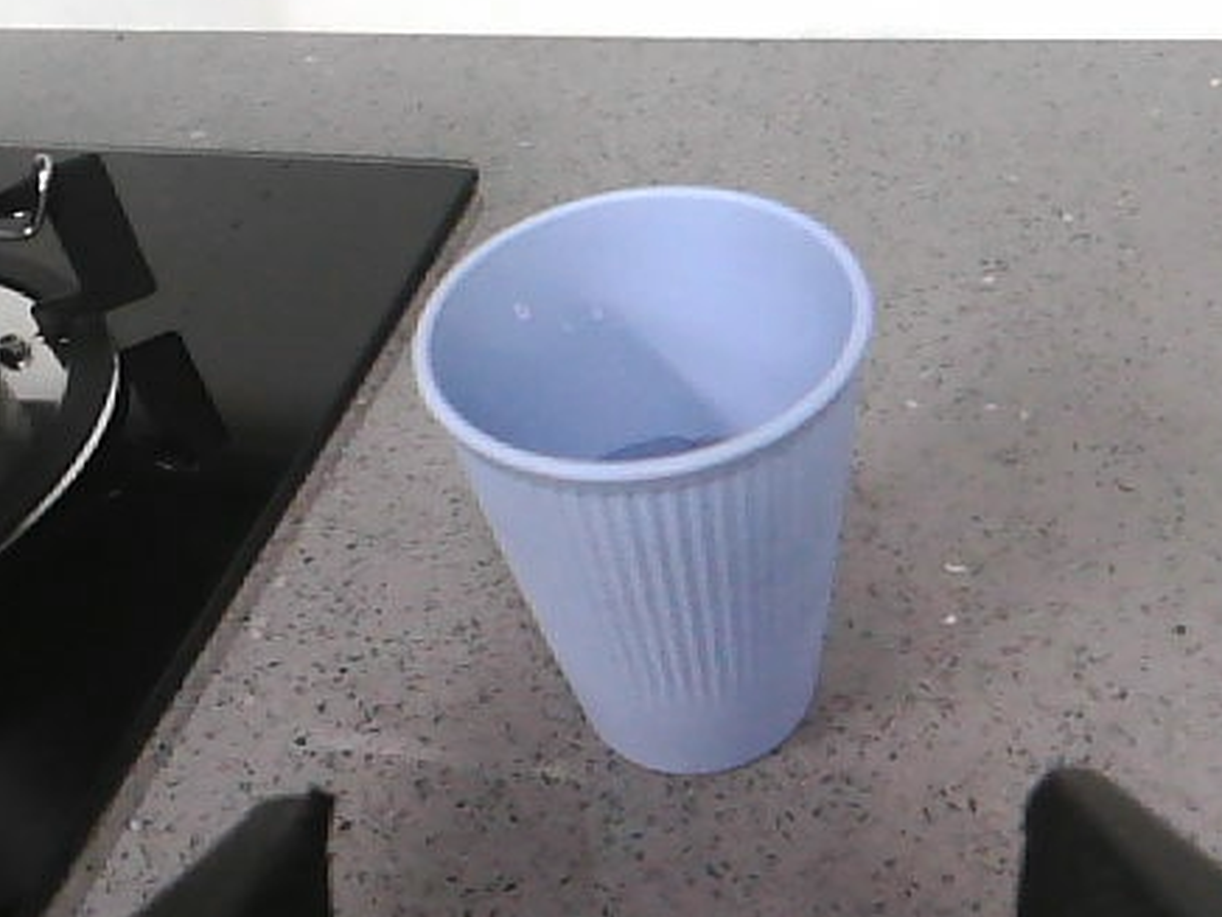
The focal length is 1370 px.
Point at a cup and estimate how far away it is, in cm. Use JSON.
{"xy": [651, 469], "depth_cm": 21.8}
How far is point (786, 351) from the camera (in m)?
0.274
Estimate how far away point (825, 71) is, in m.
0.509
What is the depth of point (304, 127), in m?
0.522
